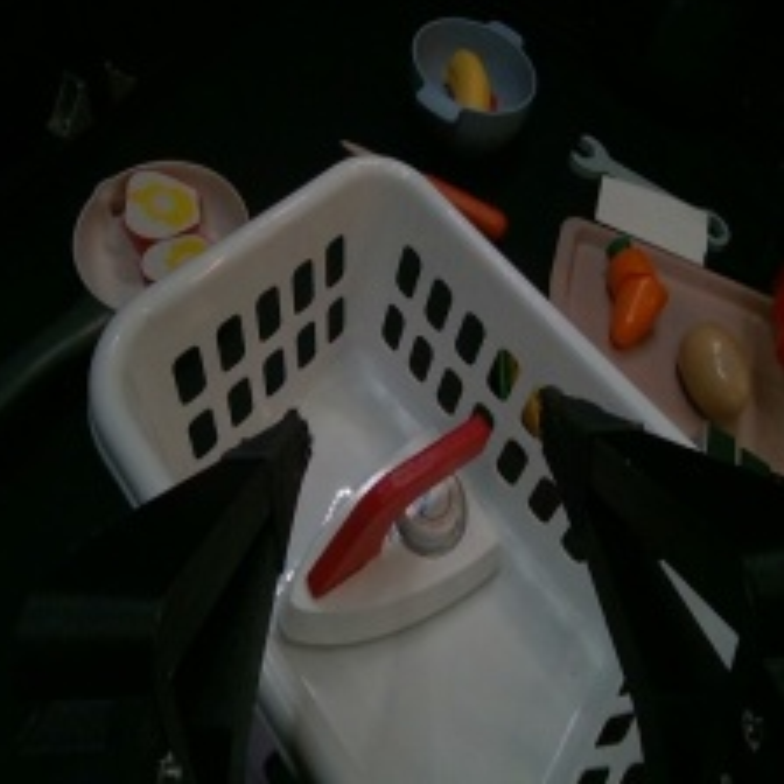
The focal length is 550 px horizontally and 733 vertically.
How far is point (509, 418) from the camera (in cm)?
33.9
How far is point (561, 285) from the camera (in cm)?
48.5
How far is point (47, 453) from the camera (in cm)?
35.0
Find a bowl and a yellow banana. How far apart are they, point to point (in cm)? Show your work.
Bowl: pixel (498, 47), depth ≈ 57.8 cm
Yellow banana: pixel (470, 85), depth ≈ 54.5 cm
Difference across the image ≈ 5.5 cm
Depth difference = 57.8 − 54.5 = 3.3 cm
Straight-line distance = √(difference across the image² + depth difference²) = √(5.5² + 3.3²) = 6.4 cm
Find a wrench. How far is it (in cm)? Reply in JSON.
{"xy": [589, 159], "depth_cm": 58.5}
